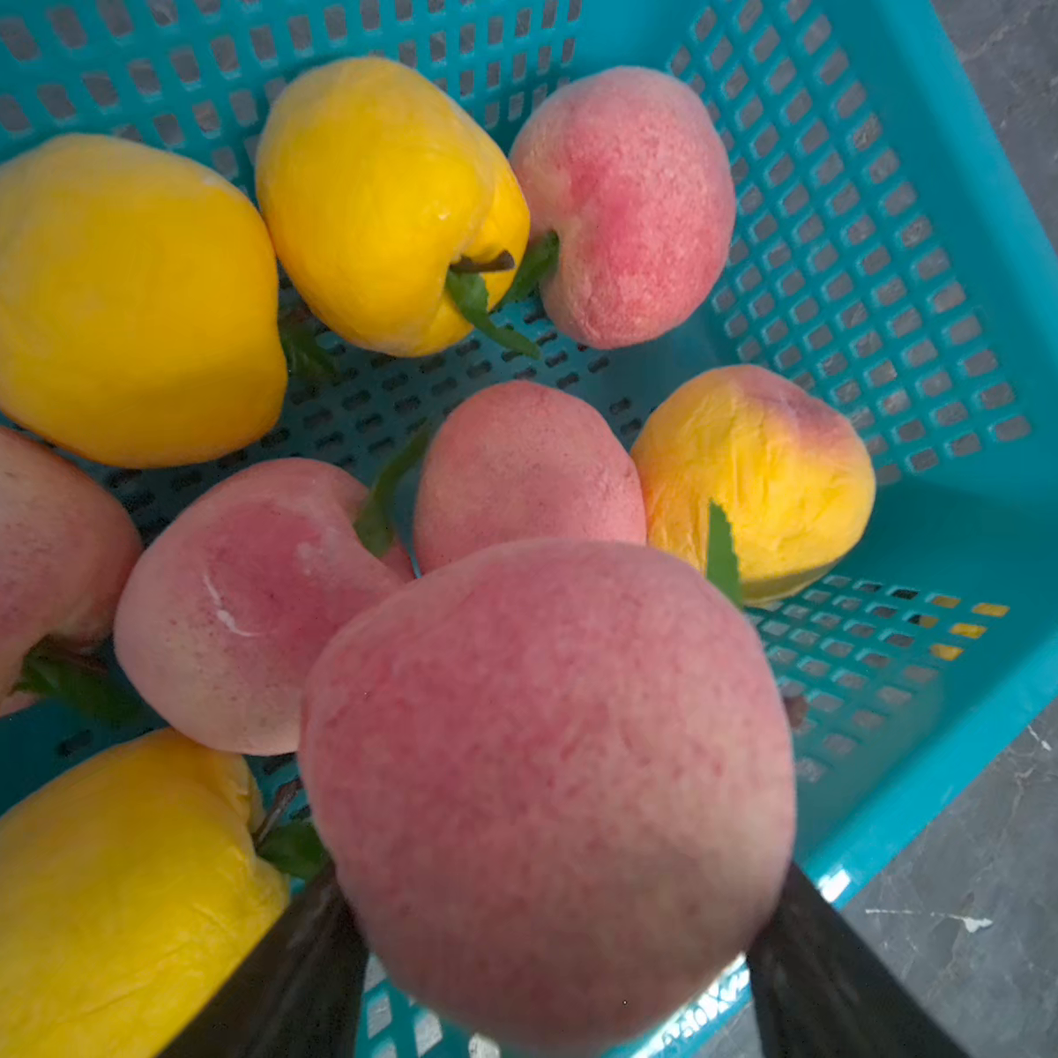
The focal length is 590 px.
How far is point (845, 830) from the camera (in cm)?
13.2
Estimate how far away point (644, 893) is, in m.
0.070
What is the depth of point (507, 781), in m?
0.073
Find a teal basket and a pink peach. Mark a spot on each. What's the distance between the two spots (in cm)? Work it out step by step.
Teal basket: at (890, 292), depth ≈ 19.6 cm
Pink peach: at (621, 160), depth ≈ 17.1 cm
Offset in the image plane ≈ 9.6 cm
Depth offset = 19.6 − 17.1 = 2.5 cm
Total distance = √(offset in the image plane² + depth offset²) = √(9.6² + 2.5²) = 9.9 cm
